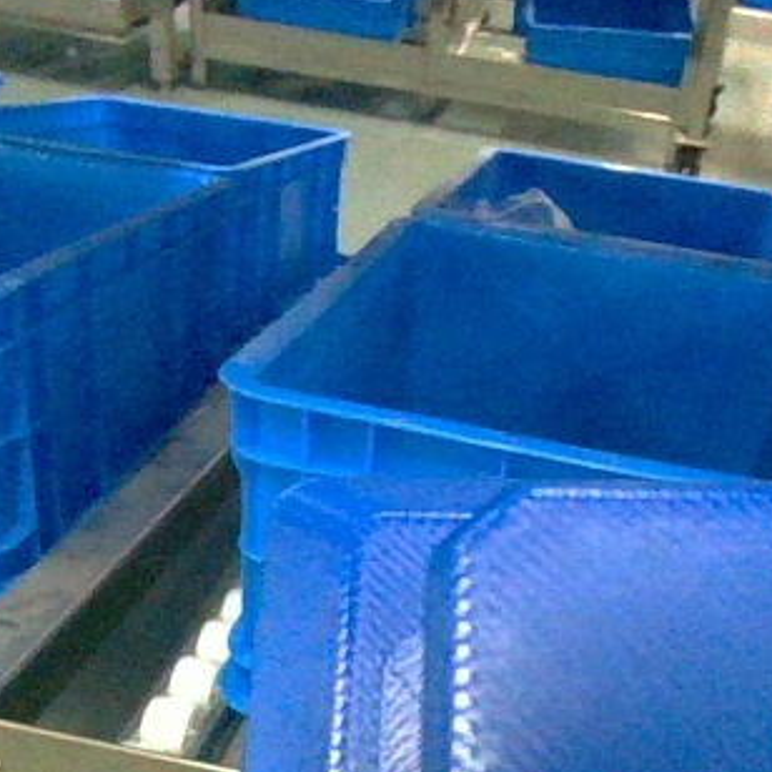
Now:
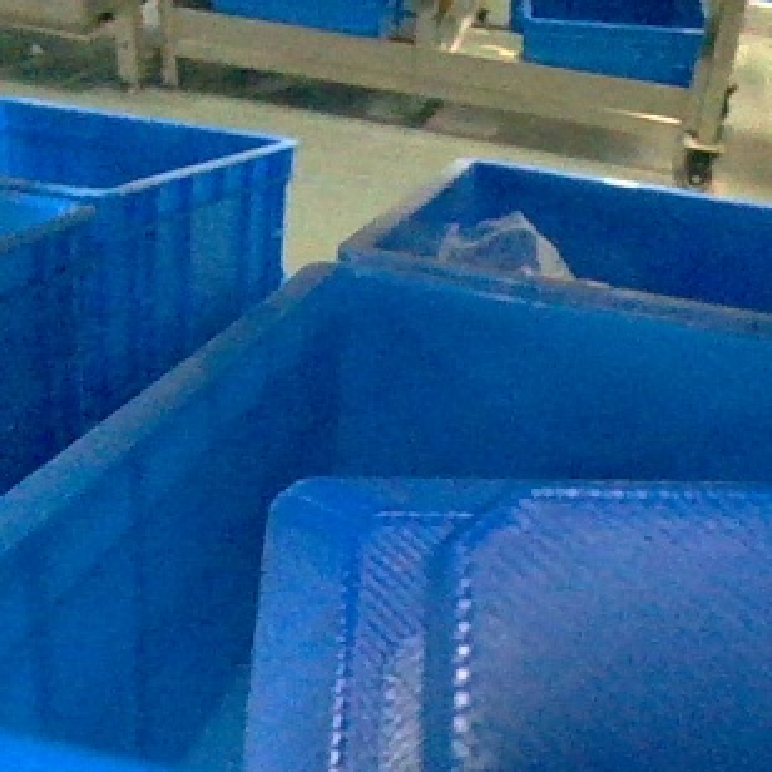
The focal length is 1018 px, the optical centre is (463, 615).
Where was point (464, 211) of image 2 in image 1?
[494, 189]
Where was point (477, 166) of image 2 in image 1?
[500, 154]
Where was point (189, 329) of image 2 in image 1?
[274, 282]
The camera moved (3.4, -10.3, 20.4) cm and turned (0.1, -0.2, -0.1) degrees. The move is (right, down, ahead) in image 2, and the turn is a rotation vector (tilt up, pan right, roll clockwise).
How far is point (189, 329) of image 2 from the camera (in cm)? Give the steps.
In image 1: (274, 282)
Lens distortion: small
Without the rotation = (274, 282) rotated by (-0.1, 0.2, 0.1) degrees = (278, 284)
Shift in x = 278 - 189 = 89 px
Pixels from centre = 278 - 463 = -185 px
Depth = (focal length * move right - pixels from centre * move ahead) / shift = (1018 * 3.4 - (-185) * 20.4) / 89 = (3461.2 - (-3774)) / 89 = 7235.2 / 89 = 81.3 cm
